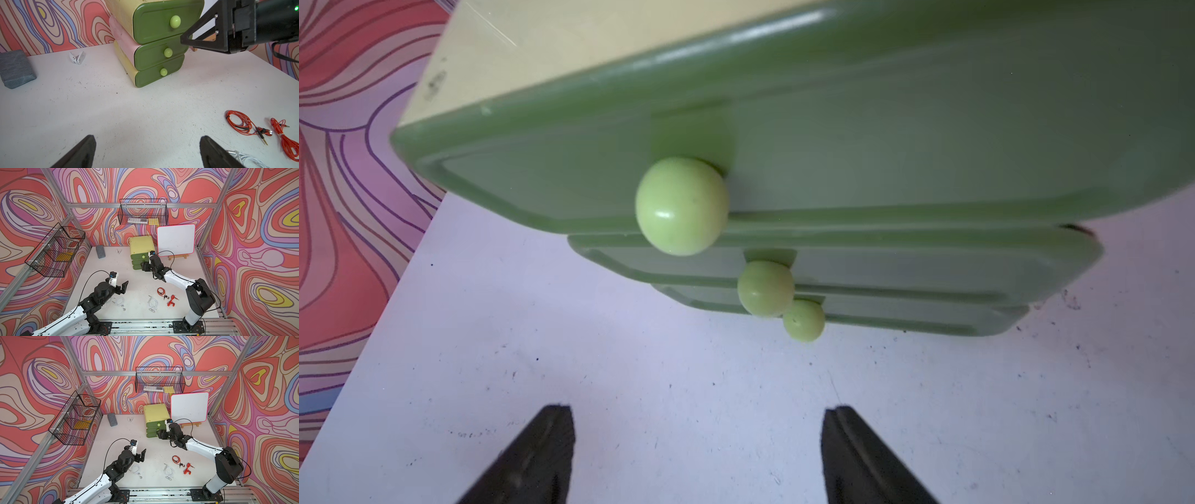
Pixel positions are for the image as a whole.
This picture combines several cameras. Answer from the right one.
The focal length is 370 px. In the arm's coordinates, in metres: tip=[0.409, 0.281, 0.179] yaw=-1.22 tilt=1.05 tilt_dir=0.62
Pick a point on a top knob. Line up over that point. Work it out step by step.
Top knob: pixel (681, 206)
Spot straight below the gripper: (821, 440)
Offset right in the image ≈ 0.008 m, after correcting for the viewing angle (in raw pixels, the point is left of the landing spot)
Offset up in the image ≈ 0.043 m
Image right, in the arm's axes = (cos(yaw), sin(yaw)) = (cos(-1.22), sin(-1.22)) = (0.344, -0.939)
Image up, in the arm's axes = (-sin(yaw), cos(yaw)) = (0.939, 0.344)
Move = offset right * image right + offset up * image up = 0.008 * (0.344, -0.939) + 0.043 * (0.939, 0.344) = (0.043, 0.007) m
New position = tip + move = (0.409, 0.281) + (0.043, 0.007) = (0.452, 0.288) m
Distance to move = sqrt(0.043^2 + 0.007^2) = 0.044 m
Lined up before the move (within 0.02 m)? 0.044 >= 0.02, so no
